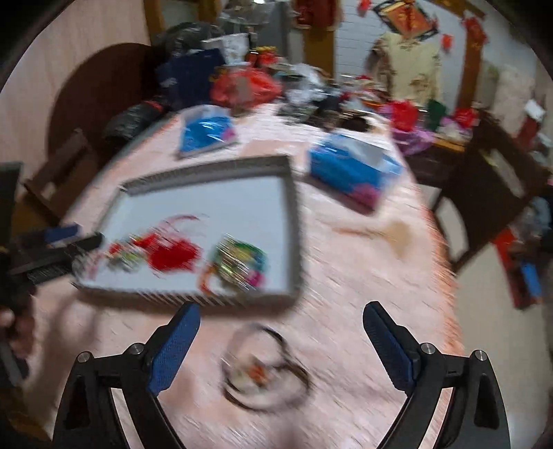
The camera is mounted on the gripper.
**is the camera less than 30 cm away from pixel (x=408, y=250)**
Yes.

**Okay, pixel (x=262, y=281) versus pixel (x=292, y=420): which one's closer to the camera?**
Pixel (x=292, y=420).

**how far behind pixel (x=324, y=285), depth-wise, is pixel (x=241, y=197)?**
9.0 cm.

